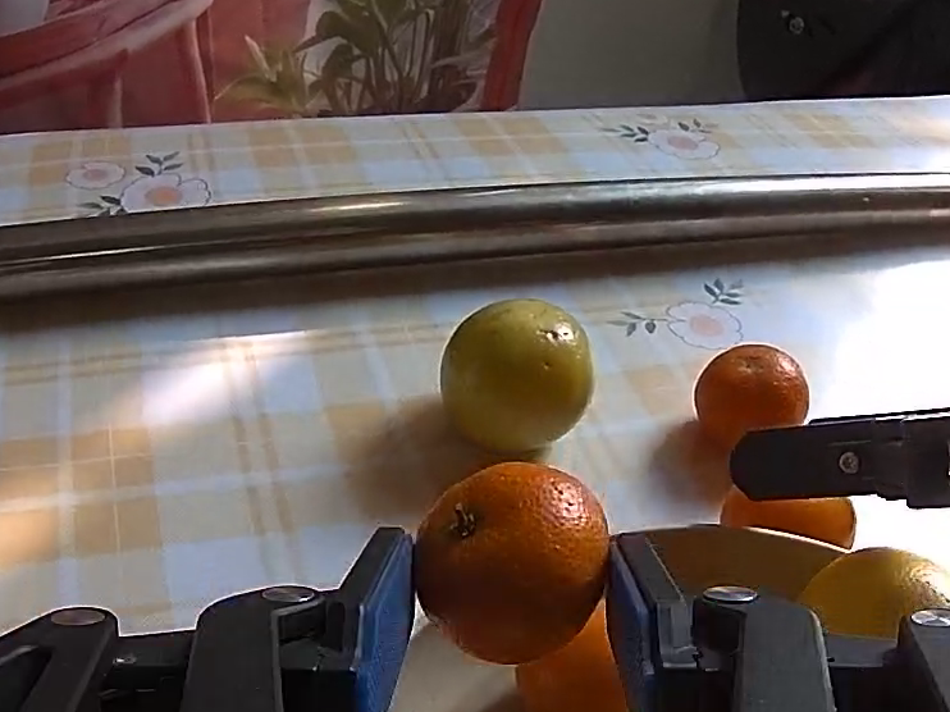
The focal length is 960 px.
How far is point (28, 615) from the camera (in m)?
0.22
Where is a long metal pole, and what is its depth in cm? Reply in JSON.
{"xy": [263, 241], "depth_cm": 33.3}
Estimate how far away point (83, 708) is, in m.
0.08
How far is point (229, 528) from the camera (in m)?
0.26
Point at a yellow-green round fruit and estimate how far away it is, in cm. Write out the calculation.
Pixel: (519, 363)
Edges: (441, 377), (593, 377)
Span in pixels = 593 − 441 = 152 px
Real span ≈ 4.5 cm
Depth = focal length × real span / span in pixels = 960 × 4.5 / 152 = 28.4 cm
